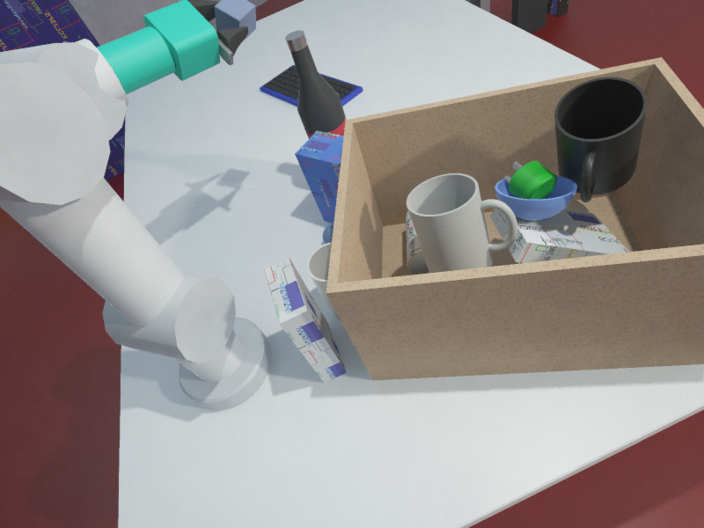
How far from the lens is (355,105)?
104.1 cm

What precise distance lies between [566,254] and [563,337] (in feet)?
0.337

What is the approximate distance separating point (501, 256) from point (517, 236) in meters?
0.149

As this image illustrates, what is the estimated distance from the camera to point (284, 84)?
3.824 ft

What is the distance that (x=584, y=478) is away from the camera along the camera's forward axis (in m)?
0.960

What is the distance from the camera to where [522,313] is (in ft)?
1.418

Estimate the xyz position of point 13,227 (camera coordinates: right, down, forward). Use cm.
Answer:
(-184.7, -19.9, 230.2)

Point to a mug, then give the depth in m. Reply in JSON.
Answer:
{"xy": [457, 227], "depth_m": 0.483}

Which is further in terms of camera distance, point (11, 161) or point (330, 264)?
point (330, 264)

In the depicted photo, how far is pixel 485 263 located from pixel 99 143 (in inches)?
17.13

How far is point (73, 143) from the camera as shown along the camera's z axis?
0.351 m

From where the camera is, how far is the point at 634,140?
0.449 meters

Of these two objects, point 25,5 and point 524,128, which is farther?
point 25,5

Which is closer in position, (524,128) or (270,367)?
(524,128)

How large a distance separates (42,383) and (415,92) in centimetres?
163.9

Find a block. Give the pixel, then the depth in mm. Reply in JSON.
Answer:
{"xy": [235, 15], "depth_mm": 578}

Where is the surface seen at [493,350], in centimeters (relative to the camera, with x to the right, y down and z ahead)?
(16.7, 10.3, 49.9)

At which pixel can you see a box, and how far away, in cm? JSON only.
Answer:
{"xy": [304, 320], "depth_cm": 48.7}

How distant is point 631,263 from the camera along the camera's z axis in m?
0.360

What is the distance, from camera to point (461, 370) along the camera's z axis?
1.798ft
